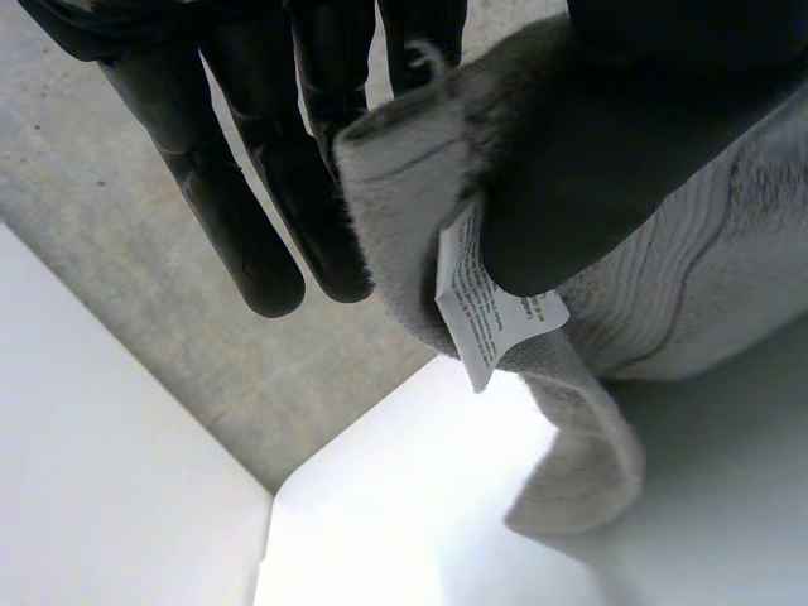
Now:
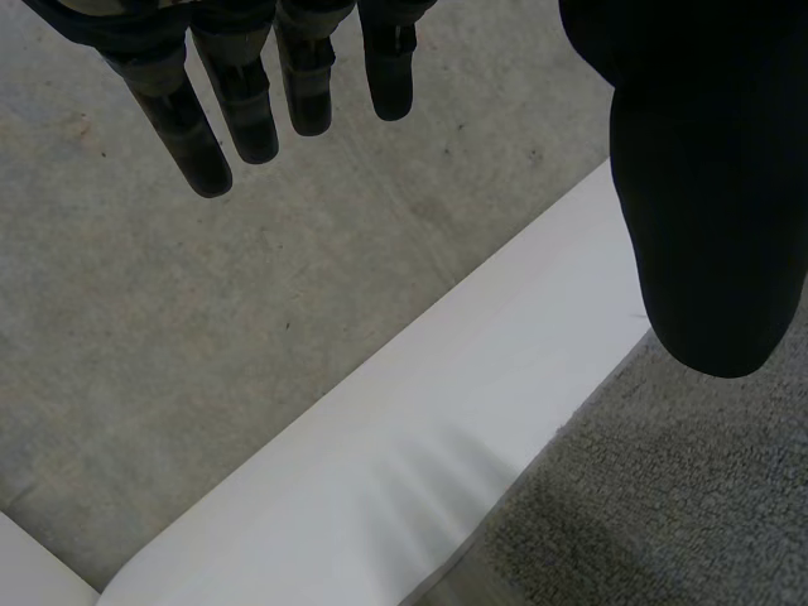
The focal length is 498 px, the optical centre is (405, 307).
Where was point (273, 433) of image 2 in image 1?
[401, 380]
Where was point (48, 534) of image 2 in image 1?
[235, 449]
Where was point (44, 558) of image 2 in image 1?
[236, 466]
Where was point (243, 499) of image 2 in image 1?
[385, 431]
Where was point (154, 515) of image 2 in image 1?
[309, 441]
